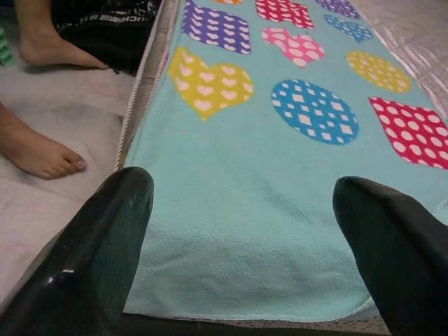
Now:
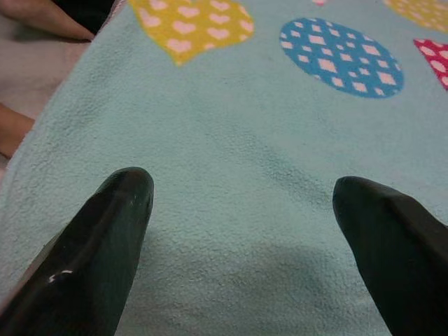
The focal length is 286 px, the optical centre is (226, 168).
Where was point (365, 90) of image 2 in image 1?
[330, 139]
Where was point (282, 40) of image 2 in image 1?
[273, 99]
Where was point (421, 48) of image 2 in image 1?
[374, 105]
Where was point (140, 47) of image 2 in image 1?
[178, 107]
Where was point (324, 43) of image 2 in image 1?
[303, 100]
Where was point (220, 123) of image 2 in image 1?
[234, 163]
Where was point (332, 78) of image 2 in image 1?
[308, 129]
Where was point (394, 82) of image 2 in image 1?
[351, 132]
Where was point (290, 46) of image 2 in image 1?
[279, 104]
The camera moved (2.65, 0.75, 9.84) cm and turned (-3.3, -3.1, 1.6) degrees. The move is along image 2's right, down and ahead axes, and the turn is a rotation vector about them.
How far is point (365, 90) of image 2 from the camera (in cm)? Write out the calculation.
In image 1: (330, 139)
Lens distortion: small
Without the rotation = (330, 139) rotated by (3.3, 3.1, -1.6) degrees = (348, 118)
Disparity in y = 118 - 90 = 28 px
Pixels from centre = 118 - 168 = -50 px
Depth = (focal length * move down - pixels from centre * move ahead) / disparity = (286 * 0.75 - (-50) * 9.84) / 28 = (214.5 - (-492)) / 28 = 706.5 / 28 = 25.2 cm
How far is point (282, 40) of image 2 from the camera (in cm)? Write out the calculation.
In image 1: (273, 99)
Lens distortion: small
Without the rotation = (273, 99) rotated by (3.3, 3.1, -1.6) degrees = (288, 79)
Disparity in y = 79 - 40 = 39 px
Pixels from centre = 79 - 168 = -89 px
Depth = (focal length * move down - pixels from centre * move ahead) / disparity = (286 * 0.75 - (-89) * 9.84) / 39 = (214.5 - (-875.76)) / 39 = 1090.26 / 39 = 28.0 cm
